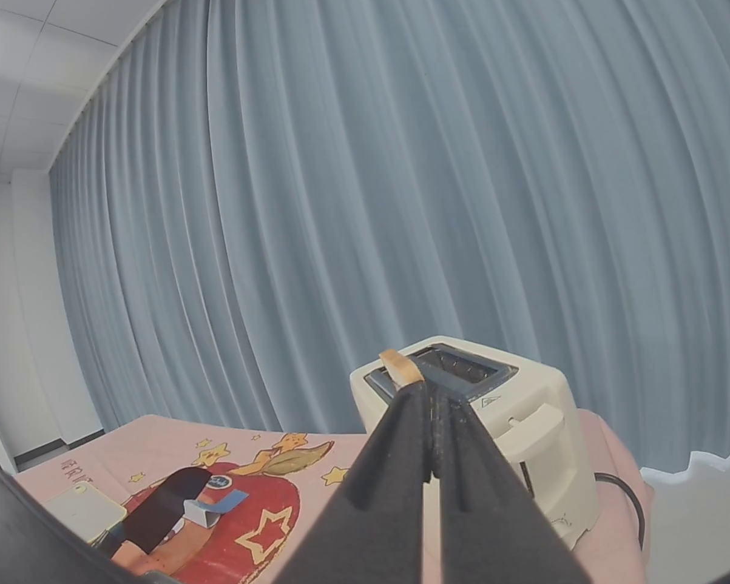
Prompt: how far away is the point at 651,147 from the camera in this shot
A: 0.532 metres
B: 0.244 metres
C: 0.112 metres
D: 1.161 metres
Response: A

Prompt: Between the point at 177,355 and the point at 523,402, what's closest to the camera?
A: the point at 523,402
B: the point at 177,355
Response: A

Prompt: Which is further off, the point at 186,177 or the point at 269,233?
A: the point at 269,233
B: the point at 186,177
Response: B

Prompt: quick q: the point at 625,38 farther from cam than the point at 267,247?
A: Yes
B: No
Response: B

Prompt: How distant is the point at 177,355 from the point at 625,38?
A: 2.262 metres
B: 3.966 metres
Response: A

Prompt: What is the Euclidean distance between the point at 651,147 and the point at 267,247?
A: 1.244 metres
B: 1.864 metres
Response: A

